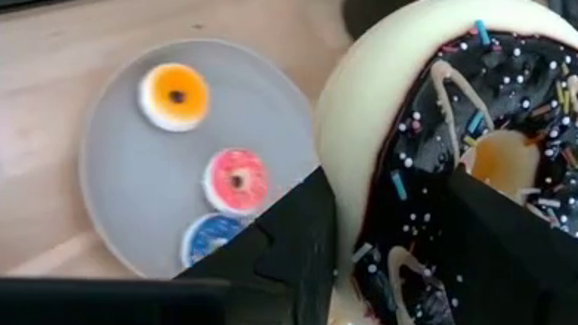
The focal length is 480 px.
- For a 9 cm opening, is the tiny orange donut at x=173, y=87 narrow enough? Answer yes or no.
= Yes
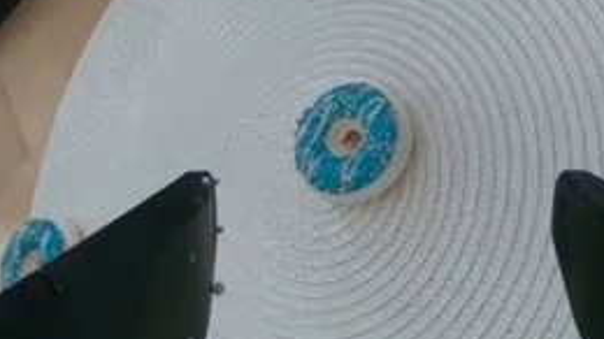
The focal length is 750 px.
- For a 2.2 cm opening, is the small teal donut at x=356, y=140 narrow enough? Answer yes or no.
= No
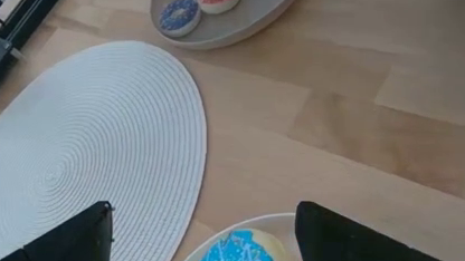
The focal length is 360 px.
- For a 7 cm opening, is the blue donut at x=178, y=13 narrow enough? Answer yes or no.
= Yes
